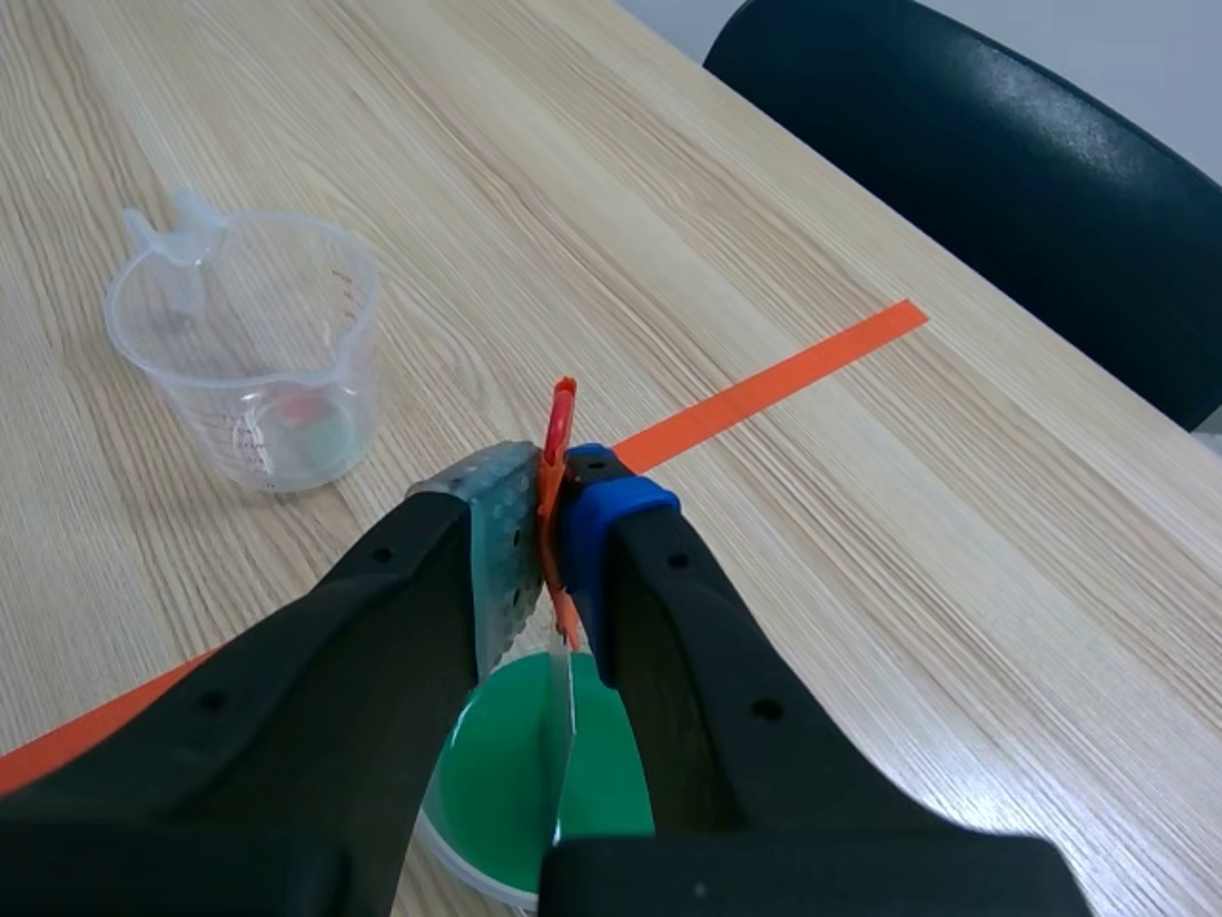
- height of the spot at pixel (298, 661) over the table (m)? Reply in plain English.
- Its height is 0.212 meters.
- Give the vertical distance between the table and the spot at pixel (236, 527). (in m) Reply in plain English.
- Its height is 0.000 meters.
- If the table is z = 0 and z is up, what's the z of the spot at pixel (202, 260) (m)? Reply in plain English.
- Its height is 0.073 meters.
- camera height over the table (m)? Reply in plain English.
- It's 0.282 meters up.
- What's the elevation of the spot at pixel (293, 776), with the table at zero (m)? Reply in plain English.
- Its height is 0.209 meters.
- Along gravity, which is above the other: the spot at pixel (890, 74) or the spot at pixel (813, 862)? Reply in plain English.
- The spot at pixel (813, 862) is higher.
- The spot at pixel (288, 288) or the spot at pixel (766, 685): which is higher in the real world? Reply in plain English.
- The spot at pixel (766, 685) is higher.
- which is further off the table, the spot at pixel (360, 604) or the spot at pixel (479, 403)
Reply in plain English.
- The spot at pixel (360, 604) is higher.
